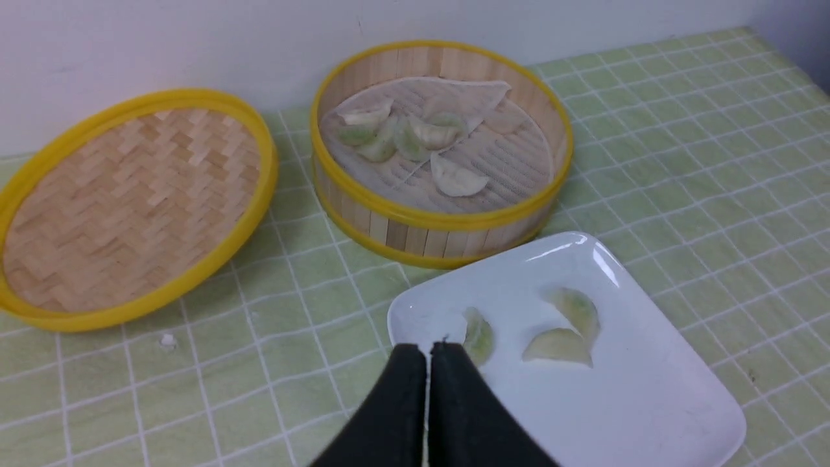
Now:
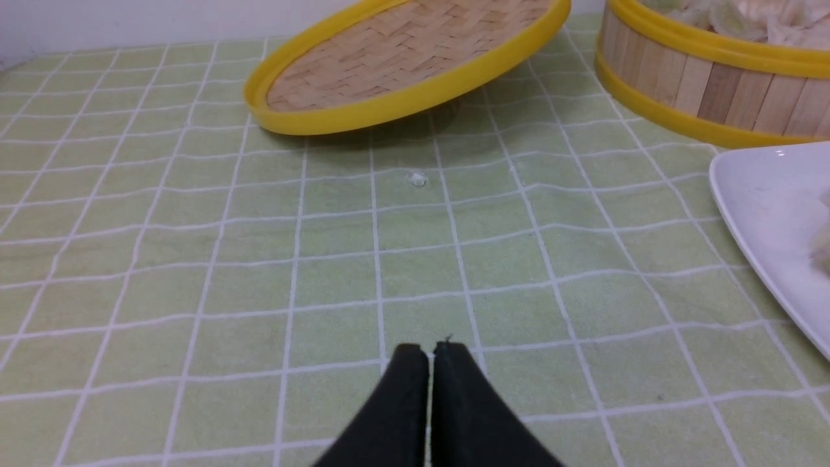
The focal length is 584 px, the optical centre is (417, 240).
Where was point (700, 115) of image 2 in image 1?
[387, 245]
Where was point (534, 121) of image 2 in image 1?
[265, 254]
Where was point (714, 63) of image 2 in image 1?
[389, 219]
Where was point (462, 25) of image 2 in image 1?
[188, 160]
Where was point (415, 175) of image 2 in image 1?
[165, 337]
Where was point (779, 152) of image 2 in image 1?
[437, 283]
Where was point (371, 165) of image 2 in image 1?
[123, 332]
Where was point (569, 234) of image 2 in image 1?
[295, 382]
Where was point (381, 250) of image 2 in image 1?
[145, 430]
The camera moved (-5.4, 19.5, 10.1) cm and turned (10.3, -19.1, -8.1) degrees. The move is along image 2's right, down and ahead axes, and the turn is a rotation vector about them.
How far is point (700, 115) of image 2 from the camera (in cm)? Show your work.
Match in image 1: (387, 245)
Lens distortion: small
Without the rotation = (387, 245) rotated by (-10.3, 19.1, 8.1) degrees = (579, 364)
Parallax in y = 364 - 115 = 249 px
Pixels from centre = 364 - 240 = 124 px
Depth = (focal length · move down - pixels from centre · move ahead) / parallax = (584 · 19.5 - 124 · 10.1) / 249 = (11388 - 1252.4) / 249 = 10135.6 / 249 = 40.7 cm
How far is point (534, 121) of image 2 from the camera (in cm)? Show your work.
Match in image 1: (265, 254)
Lens distortion: small
Without the rotation = (265, 254) rotated by (-10.3, 19.1, 8.1) degrees = (454, 351)
Parallax in y = 351 - 121 = 230 px
Pixels from centre = 351 - 240 = 111 px
Depth = (focal length · move down - pixels from centre · move ahead) / parallax = (584 · 19.5 - 111 · 10.1) / 230 = (11388 - 1121.1) / 230 = 10266.9 / 230 = 44.6 cm
